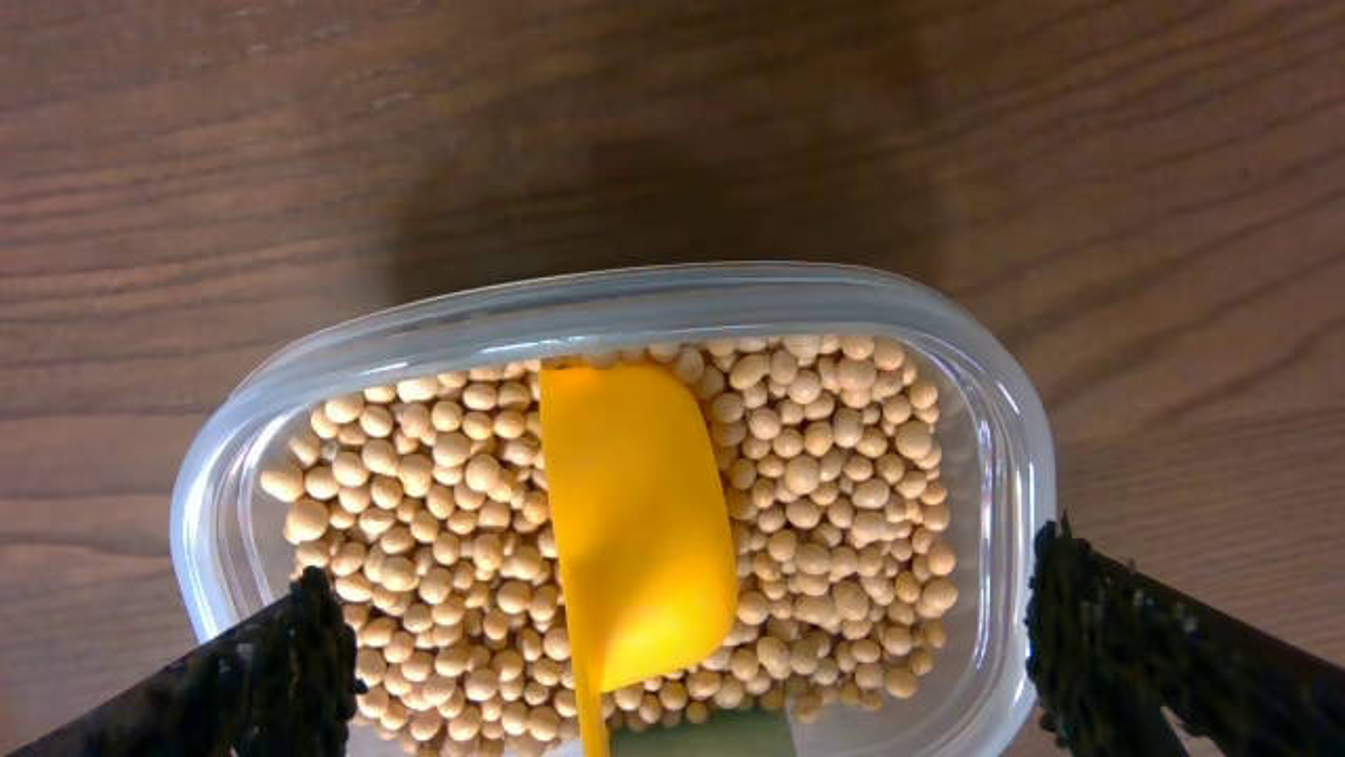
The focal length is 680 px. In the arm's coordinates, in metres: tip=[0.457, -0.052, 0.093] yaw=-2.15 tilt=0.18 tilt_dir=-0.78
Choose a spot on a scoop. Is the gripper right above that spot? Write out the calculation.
Scoop: pixel (633, 474)
Spot straight below the gripper: (659, 508)
Gap right in the picture: about -0.004 m
Gap up in the picture: about 0.007 m
Picture right, in the arm's axes = (cos(yaw), sin(yaw)) = (cos(-2.15), sin(-2.15)) = (-0.547, -0.837)
Picture up, in the arm's axes = (-sin(yaw), cos(yaw)) = (0.837, -0.547)
Move = gap right * picture right + gap up * picture up = -0.004 * (-0.547, -0.837) + 0.007 * (0.837, -0.547) = (0.008, 0.000) m
New position = tip + move = (0.457, -0.052) + (0.008, 0.000) = (0.465, -0.052) m
Distance to move = sqrt(0.008^2 + 0.000^2) = 0.008 m
Lined up (within 0.02 m)? 0.008 < 0.02, so yes
